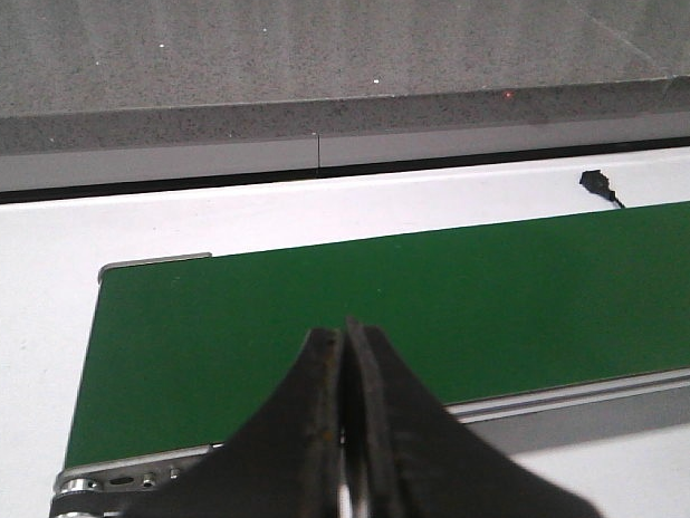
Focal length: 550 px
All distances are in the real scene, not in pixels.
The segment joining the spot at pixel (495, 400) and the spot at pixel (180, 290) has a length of 8.6 inches.
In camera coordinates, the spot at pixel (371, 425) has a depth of 3.3 inches.
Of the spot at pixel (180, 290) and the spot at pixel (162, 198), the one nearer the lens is the spot at pixel (180, 290).
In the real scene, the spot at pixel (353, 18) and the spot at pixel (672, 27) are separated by 16.1 inches, point to point.
